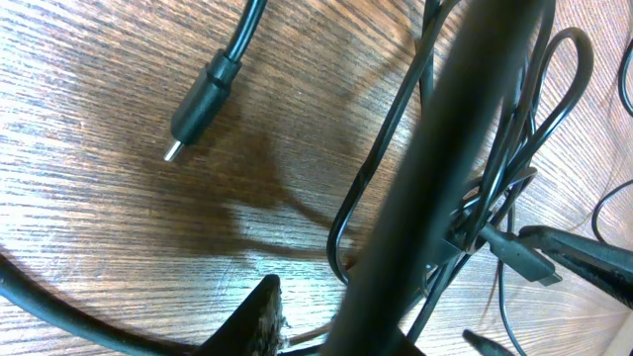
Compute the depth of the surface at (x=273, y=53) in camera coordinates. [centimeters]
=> 8.5 cm.
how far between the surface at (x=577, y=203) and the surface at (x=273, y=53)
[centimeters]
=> 28.7 cm.
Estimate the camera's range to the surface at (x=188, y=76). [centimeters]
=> 7.6 cm.
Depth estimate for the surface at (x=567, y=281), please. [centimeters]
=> 32.9 cm.
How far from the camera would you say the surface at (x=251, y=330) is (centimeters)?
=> 6.2 cm.
